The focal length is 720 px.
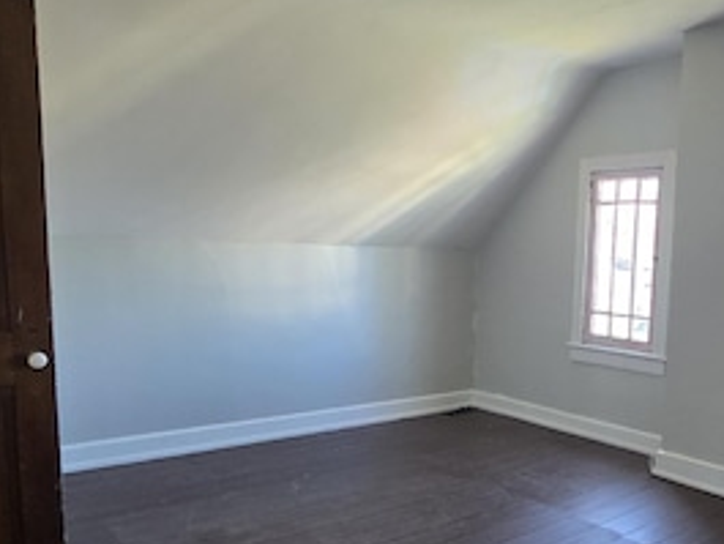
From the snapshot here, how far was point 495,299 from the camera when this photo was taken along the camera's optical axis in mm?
5806

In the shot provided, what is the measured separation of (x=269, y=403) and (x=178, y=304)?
0.90m

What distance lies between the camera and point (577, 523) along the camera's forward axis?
3301 millimetres

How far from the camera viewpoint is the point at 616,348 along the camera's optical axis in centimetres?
473

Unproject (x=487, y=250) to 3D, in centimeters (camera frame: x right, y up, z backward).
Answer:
(108, 16, -590)

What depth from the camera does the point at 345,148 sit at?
4507mm

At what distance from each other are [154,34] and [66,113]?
22.8 inches

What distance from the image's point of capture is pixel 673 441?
12.7 feet

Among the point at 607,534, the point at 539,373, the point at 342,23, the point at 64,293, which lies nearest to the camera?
the point at 607,534

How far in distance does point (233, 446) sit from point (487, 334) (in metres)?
2.21

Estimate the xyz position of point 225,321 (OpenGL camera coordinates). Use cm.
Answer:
(-82, -35, -497)

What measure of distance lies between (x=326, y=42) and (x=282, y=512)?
2332 millimetres

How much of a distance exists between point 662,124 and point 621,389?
177cm

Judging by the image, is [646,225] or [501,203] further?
[501,203]

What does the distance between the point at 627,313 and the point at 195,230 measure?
284 cm

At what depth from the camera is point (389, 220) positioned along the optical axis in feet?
17.3

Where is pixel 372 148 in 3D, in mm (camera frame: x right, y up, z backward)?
(122, 718, -4583)

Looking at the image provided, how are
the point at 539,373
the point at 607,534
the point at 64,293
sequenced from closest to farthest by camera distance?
the point at 607,534 → the point at 64,293 → the point at 539,373

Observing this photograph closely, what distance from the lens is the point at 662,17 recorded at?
3628 mm

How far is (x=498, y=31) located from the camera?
392 centimetres

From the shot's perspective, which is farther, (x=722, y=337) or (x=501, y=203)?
(x=501, y=203)

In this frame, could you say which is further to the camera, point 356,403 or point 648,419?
point 356,403

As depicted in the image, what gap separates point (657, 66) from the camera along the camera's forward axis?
4460 millimetres
